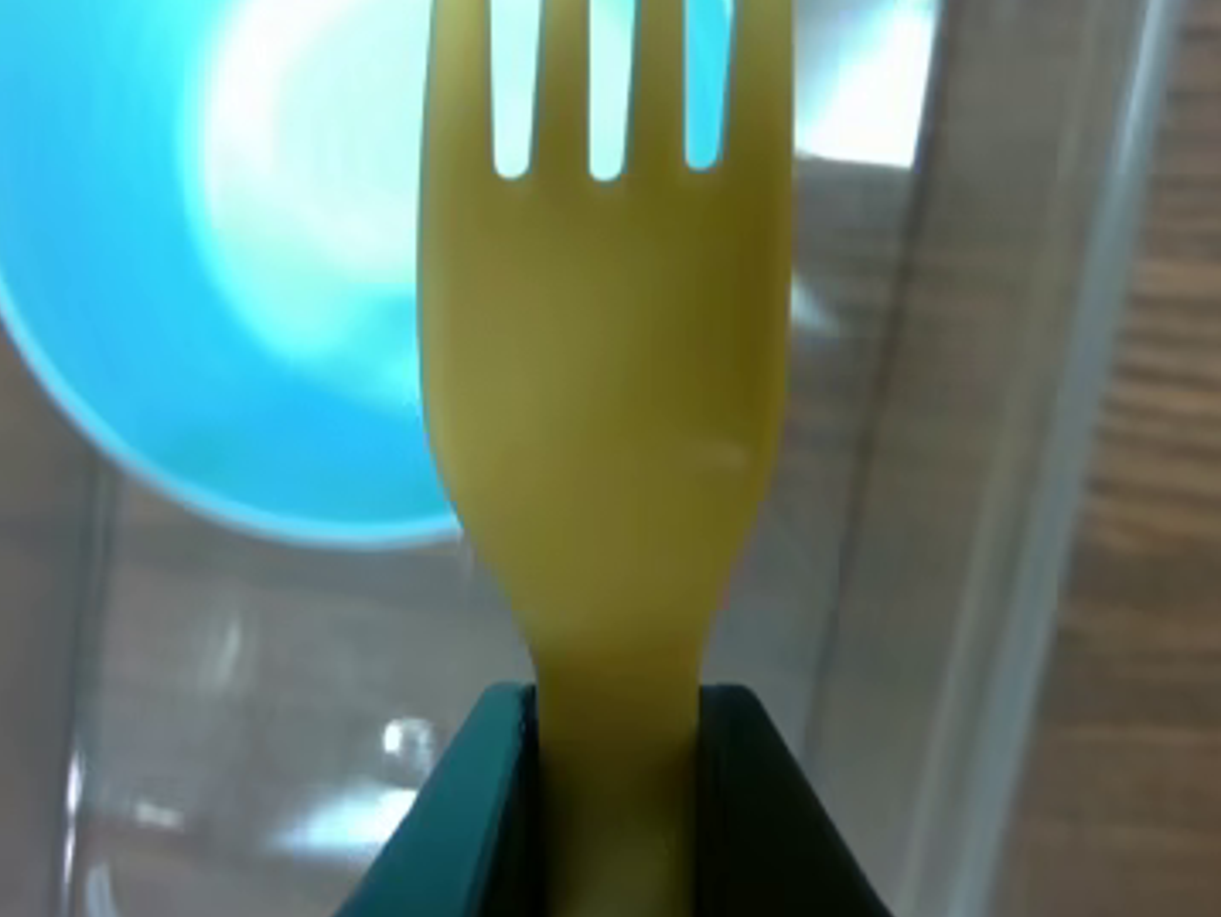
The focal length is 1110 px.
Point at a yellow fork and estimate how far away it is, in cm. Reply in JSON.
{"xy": [601, 318], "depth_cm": 8.6}
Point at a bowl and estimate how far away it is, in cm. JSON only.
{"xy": [199, 11], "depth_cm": 19.6}
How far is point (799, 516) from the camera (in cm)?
22.1
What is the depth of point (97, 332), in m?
0.177
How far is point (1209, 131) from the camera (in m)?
0.201
